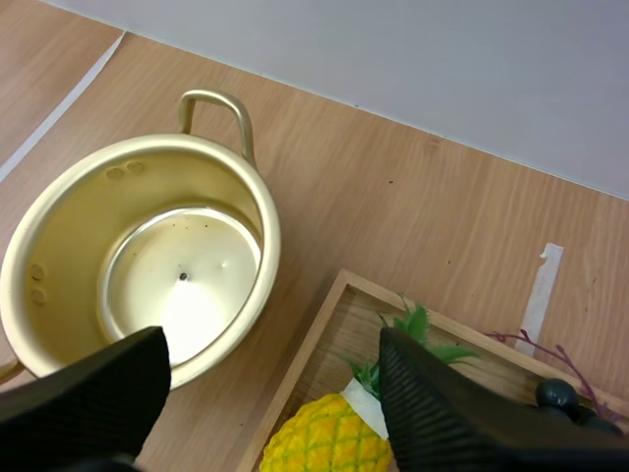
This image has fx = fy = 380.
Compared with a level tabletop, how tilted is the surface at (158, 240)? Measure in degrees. 4°
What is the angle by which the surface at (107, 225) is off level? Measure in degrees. 84°
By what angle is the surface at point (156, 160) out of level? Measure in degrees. 81°
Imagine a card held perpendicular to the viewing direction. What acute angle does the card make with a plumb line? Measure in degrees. 66°
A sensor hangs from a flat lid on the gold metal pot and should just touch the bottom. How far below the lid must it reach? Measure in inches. 2.8 in
